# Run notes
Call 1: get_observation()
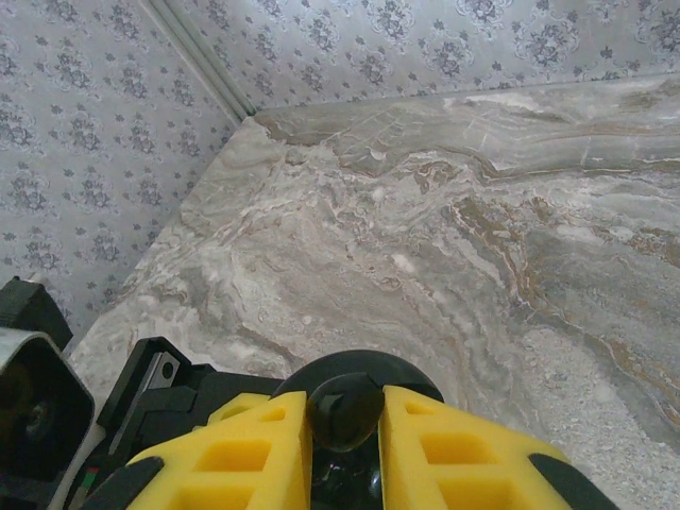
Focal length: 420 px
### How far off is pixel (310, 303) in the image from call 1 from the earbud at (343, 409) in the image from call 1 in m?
0.364 m.

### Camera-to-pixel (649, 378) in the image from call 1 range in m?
0.273 m.

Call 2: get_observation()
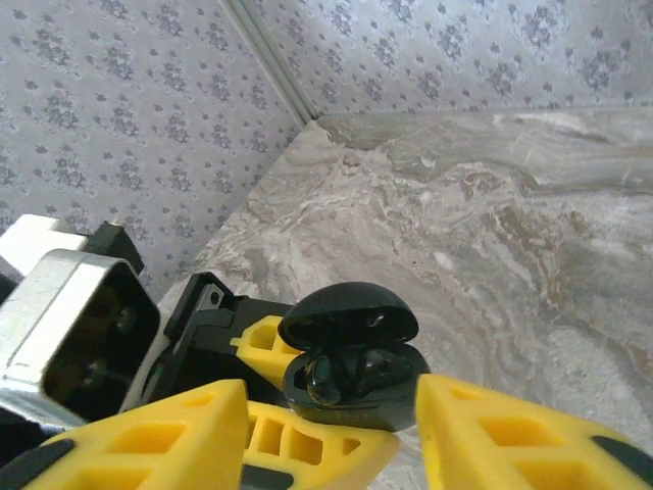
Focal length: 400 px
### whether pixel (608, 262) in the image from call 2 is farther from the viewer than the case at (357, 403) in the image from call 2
Yes.

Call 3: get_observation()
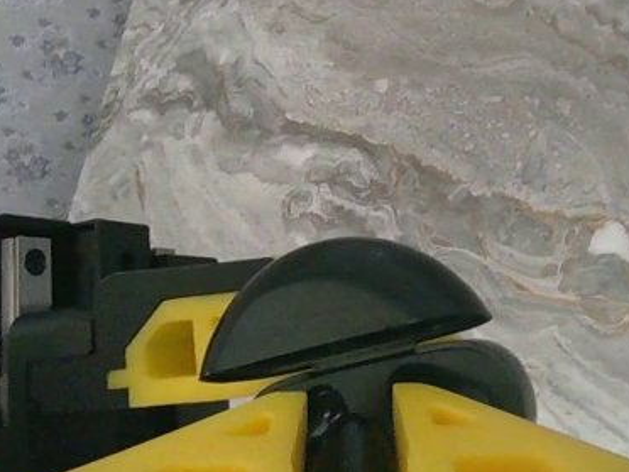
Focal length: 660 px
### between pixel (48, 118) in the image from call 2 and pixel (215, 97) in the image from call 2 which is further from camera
Pixel (215, 97) in the image from call 2.

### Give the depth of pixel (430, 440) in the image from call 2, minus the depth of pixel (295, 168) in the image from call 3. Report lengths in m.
-0.374 m.

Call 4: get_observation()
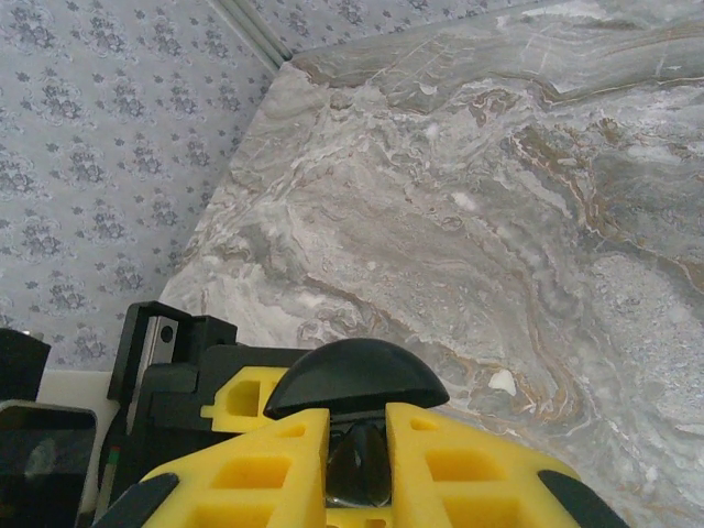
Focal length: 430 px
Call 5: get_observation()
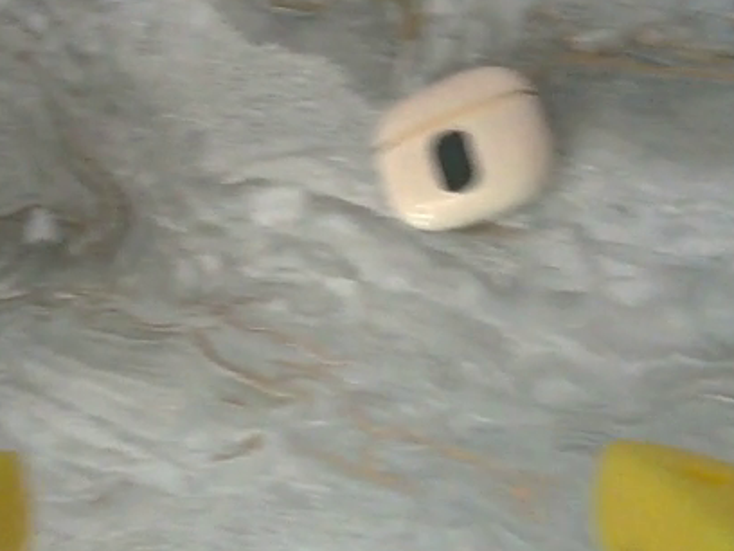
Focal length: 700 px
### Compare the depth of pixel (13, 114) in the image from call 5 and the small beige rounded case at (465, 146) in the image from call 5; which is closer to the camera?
The small beige rounded case at (465, 146) in the image from call 5.

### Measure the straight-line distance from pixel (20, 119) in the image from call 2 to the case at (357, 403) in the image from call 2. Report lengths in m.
0.648 m.

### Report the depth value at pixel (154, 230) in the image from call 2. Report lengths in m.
0.706 m.

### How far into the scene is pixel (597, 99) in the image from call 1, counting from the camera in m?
0.429 m.

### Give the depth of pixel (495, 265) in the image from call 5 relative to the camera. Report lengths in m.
0.230 m.

